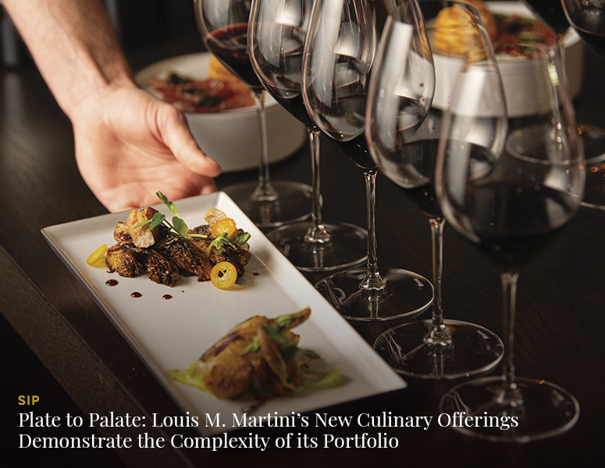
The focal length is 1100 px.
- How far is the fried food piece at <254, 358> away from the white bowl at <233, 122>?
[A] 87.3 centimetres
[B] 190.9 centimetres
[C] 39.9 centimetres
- C
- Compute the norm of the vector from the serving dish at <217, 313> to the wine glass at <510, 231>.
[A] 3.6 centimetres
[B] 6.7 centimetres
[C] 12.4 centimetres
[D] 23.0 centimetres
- D
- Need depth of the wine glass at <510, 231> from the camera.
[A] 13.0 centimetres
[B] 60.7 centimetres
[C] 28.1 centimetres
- B
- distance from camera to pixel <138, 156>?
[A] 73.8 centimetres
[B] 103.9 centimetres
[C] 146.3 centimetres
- B
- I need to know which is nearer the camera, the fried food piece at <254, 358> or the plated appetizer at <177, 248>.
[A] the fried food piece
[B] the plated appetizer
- A
